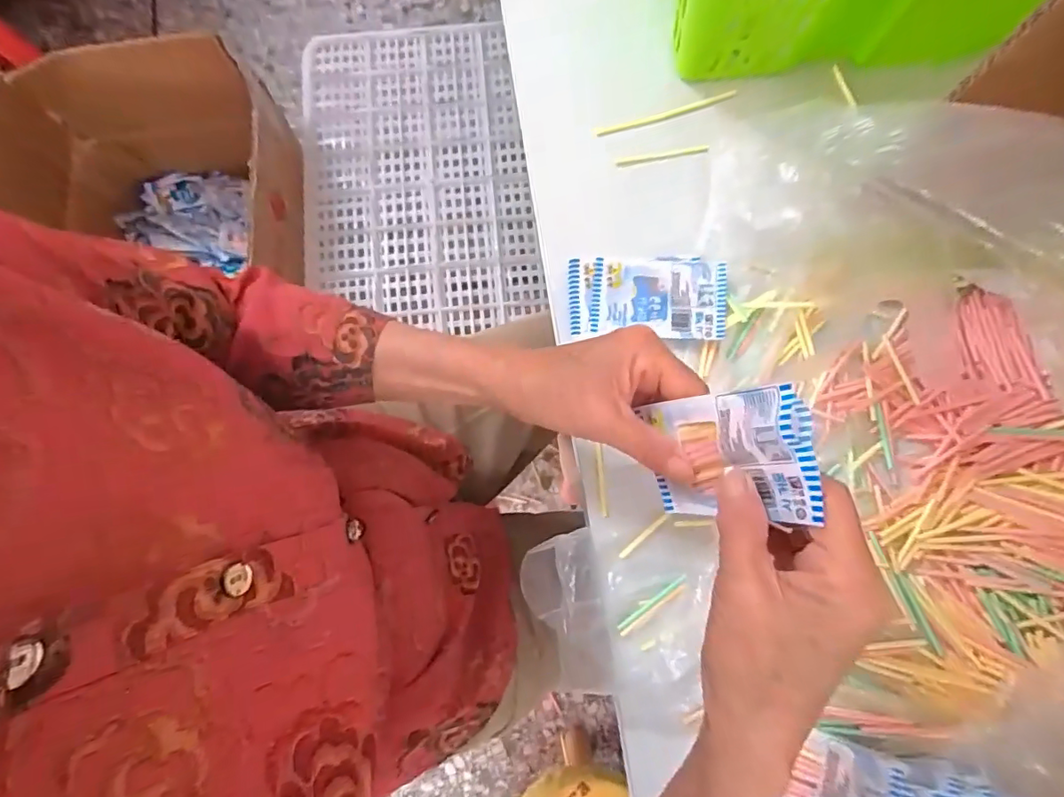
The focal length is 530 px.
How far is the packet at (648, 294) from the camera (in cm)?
42.3
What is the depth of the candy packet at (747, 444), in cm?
26.7
